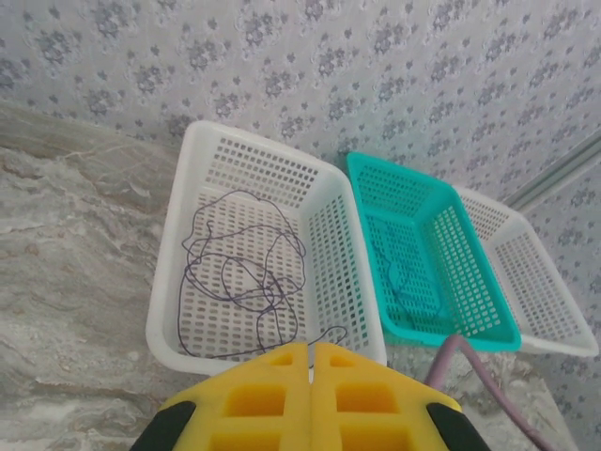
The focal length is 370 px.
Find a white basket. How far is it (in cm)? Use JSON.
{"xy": [551, 323], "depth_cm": 73.8}
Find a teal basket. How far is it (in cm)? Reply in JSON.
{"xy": [437, 287], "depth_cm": 69.6}
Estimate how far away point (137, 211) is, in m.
0.502
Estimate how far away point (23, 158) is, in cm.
46.8
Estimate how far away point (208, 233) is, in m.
0.528
